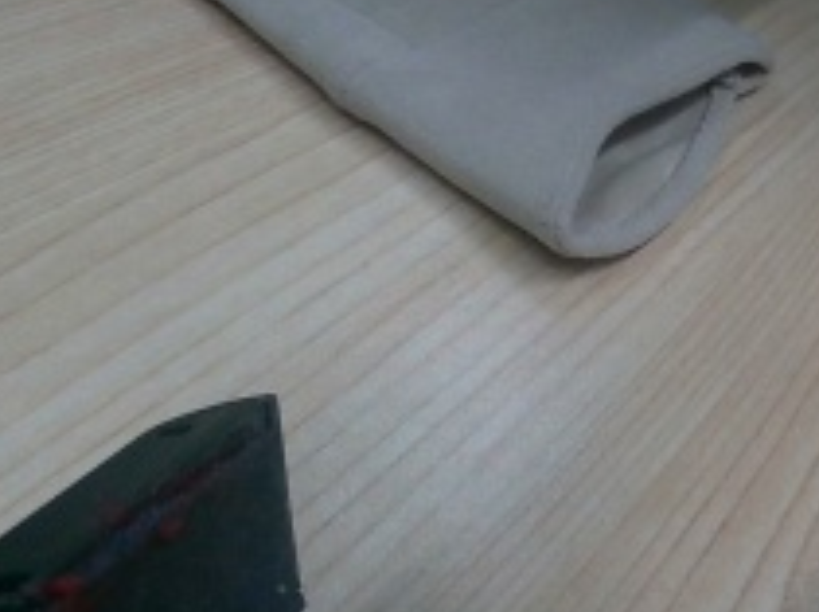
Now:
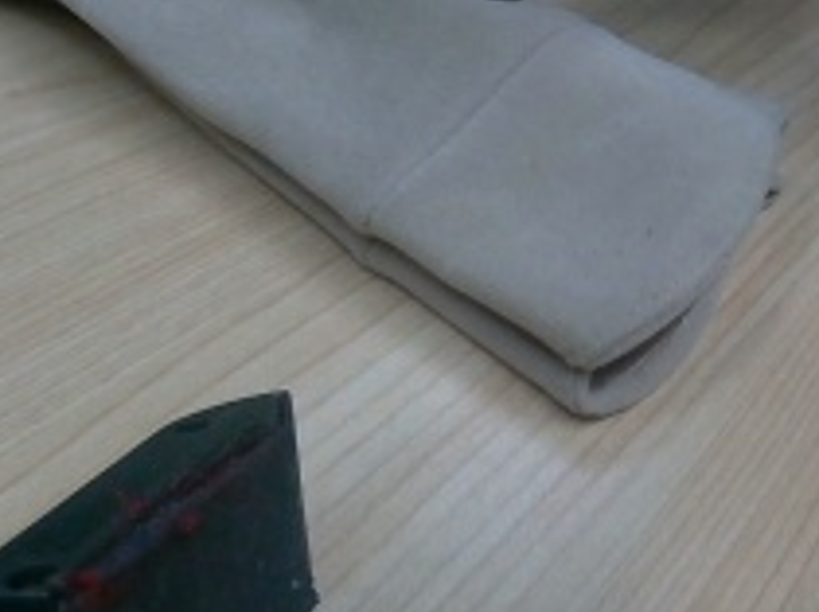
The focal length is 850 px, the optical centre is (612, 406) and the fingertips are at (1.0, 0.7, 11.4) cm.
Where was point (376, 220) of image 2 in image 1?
[351, 94]
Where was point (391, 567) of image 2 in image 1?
[363, 406]
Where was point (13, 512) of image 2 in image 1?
out of view
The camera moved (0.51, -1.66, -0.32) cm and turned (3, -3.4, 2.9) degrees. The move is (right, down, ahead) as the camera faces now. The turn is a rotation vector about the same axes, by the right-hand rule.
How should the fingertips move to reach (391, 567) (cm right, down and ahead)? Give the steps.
In image 1: (363, 406)
Lens distortion: small
Without the rotation = (363, 406) rotated by (-3, 3.4, -2.9) degrees = (418, 461)
Disparity in y = 461 - 567 = -106 px
Pixels from centre = 461 - 406 = 55 px
Depth = (focal length * move down - pixels from centre * move ahead) / disparity = (850 * (-1.66) - 55 * (-0.32)) / (-106) = (-1411 - (-17.6)) / (-106) = -1393.4 / (-106) = 13.1 cm
Right of the camera = (x - centre x) * depth / focal length = (391 - 612) * 13.1 / 850 = -3.4 cm
Down from the camera = (y - centre y) * depth / focal length = (567 - 406) * 13.1 / 850 = 2.5 cm
Offset = (right, down, depth) - fingertips = (-3.4, 2.5, 13.1) - (1.0, 0.7, 11.4) = (-4.4, 1.8, 1.7) cm
Between the fingers? no
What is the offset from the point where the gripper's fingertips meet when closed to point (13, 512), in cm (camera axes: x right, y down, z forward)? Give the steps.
In image 1: out of view, so can't triangulate
Depth: about 13.2 cm
Right of the camera = (x - centre x) * depth / focal length = (13 - 612) * 13.2 / 850 = -9.3 cm
Down from the camera = (y - centre y) * depth / focal length = (512 - 406) * 13.2 / 850 = 1.6 cm
Offset = (right, down, depth) - fingertips = (-9.3, 1.6, 13.2) - (1.0, 0.7, 11.4) = (-10.3, 0.9, 1.8) cm
Between the fingers? no
